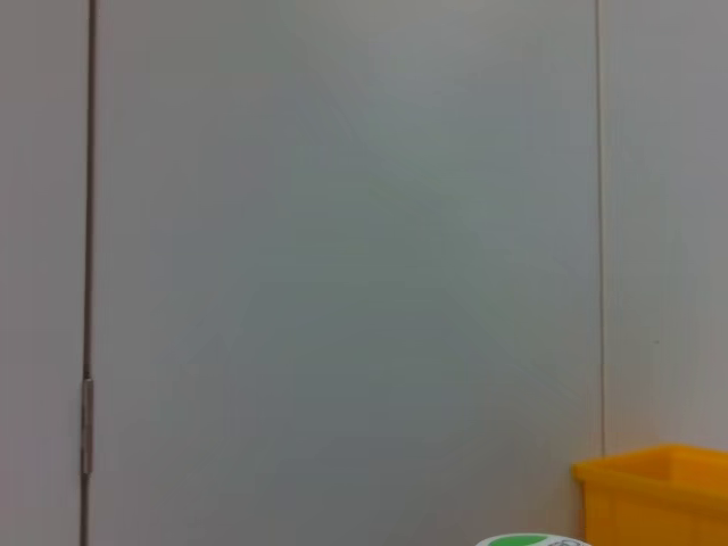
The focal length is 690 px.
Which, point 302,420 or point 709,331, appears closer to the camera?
point 302,420

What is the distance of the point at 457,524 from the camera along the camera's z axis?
1.556 ft

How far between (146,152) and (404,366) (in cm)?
20.8

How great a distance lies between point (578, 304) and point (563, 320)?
22mm

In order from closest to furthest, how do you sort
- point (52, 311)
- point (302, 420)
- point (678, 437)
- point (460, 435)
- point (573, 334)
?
point (52, 311) < point (302, 420) < point (460, 435) < point (573, 334) < point (678, 437)

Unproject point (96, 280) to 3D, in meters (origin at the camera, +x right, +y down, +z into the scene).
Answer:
(-0.128, 0.002, 0.344)

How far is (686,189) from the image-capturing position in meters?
0.644

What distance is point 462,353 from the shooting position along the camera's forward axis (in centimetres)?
48.0

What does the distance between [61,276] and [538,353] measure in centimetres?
34.2

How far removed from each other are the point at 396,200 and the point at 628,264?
25.2 cm

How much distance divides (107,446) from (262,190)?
15.8 cm

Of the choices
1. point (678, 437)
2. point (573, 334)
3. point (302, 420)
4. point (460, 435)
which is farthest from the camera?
point (678, 437)

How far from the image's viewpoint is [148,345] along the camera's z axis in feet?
1.171

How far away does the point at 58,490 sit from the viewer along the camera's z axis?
0.333 metres

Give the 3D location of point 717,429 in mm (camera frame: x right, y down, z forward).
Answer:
(344, 146, 666)

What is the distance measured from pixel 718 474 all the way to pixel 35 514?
0.509m

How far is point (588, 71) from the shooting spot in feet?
1.854

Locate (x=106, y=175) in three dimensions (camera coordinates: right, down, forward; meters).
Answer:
(-0.124, -0.050, 0.347)

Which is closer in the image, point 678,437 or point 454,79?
point 454,79

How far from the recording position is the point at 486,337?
0.493m

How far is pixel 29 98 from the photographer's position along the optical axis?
32.8 centimetres

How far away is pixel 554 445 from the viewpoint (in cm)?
53.2

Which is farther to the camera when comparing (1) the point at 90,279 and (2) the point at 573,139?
(2) the point at 573,139
